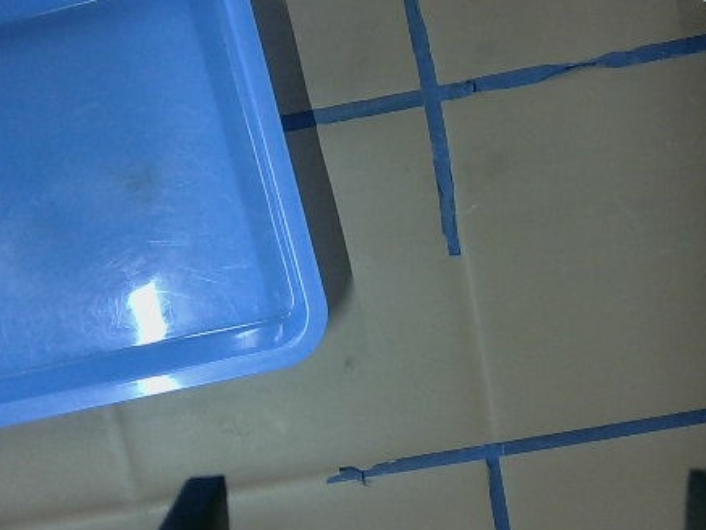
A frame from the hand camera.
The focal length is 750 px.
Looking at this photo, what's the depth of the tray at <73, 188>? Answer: 48.0 centimetres
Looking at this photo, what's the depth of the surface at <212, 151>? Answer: 46.6 centimetres
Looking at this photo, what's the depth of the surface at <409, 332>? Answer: 48.7 centimetres
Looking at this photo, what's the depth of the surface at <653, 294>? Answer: 46.7 centimetres
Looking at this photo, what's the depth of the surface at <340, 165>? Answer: 46.1 centimetres
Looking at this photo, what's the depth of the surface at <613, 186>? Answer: 45.1 centimetres
